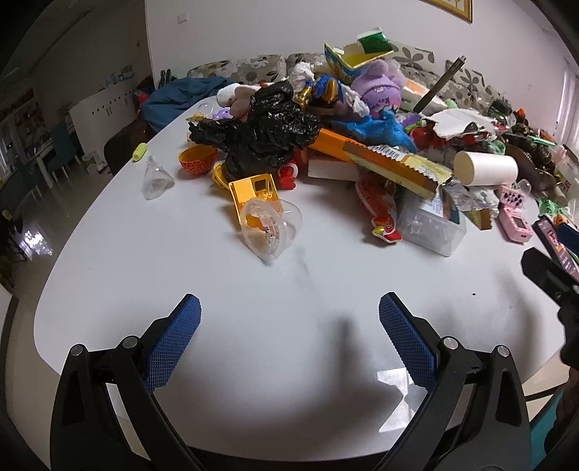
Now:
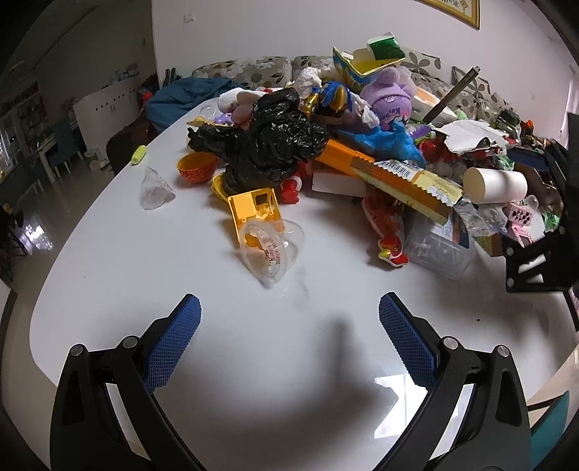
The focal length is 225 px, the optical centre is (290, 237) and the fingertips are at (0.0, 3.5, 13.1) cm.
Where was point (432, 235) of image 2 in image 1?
[423, 212]
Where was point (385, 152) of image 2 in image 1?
[376, 138]
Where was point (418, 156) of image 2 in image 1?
[408, 142]
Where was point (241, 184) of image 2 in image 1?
[241, 170]
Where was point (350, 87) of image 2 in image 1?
[341, 80]
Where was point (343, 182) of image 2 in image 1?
[337, 167]
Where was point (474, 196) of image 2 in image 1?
[464, 178]
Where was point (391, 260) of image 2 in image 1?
[385, 236]
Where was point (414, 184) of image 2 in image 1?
[402, 163]
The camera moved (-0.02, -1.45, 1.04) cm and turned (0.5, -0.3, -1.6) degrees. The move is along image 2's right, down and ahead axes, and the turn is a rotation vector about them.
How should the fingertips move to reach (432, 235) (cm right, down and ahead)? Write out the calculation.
Match in image 1: (423, 212)
Lens distortion: too large to triangulate
Depth by eye ≈ 15.1 cm
Right of the camera ≈ 11.2 cm
Down from the camera ≈ -0.2 cm
Offset = (right, down, depth) - fingertips = (11.2, -0.2, 15.1) - (0.0, 3.5, 13.1) = (11.2, -3.7, 2.0) cm
If I closed now, would that point be between the fingertips? no
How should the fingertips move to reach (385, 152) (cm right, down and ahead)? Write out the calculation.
Match in image 1: (376, 138)
Lens distortion: too large to triangulate
Depth by eye ≈ 19.8 cm
Right of the camera ≈ 9.5 cm
Down from the camera ≈ -8.5 cm
Offset = (right, down, depth) - fingertips = (9.5, -8.5, 19.8) - (0.0, 3.5, 13.1) = (9.5, -12.0, 6.7) cm
If I closed now, would that point be between the fingertips? no
